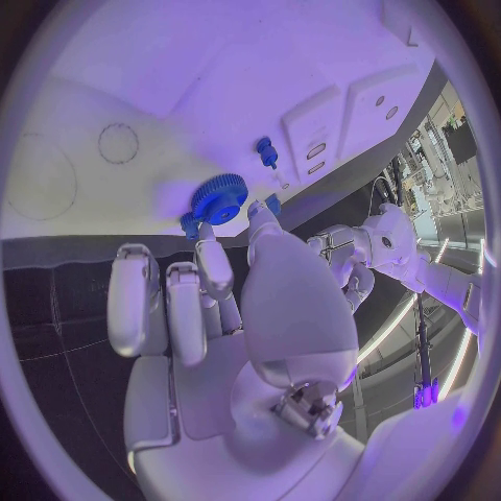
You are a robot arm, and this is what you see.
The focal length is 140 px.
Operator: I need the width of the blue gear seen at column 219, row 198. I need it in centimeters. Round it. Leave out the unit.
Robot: 6
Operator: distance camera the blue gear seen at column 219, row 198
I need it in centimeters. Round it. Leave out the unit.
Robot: 13
